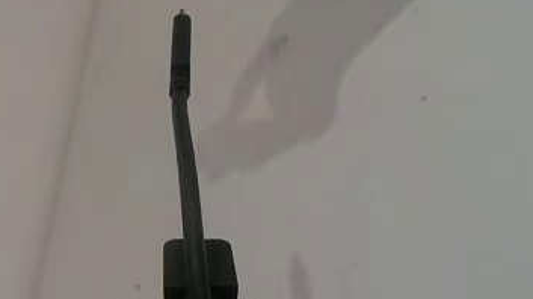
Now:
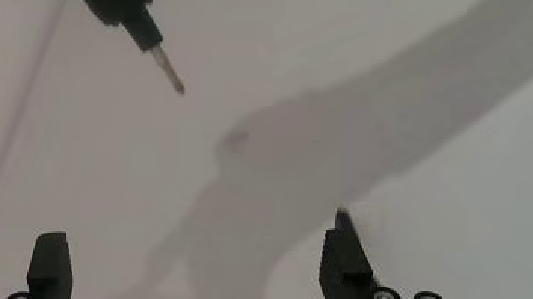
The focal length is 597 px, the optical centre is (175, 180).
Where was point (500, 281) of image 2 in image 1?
out of view
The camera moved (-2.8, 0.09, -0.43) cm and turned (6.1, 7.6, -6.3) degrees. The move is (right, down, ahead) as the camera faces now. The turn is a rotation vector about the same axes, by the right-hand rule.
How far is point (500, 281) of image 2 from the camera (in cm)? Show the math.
Match in image 1: out of view, so can't triangulate
Depth ≈ 24.7 cm
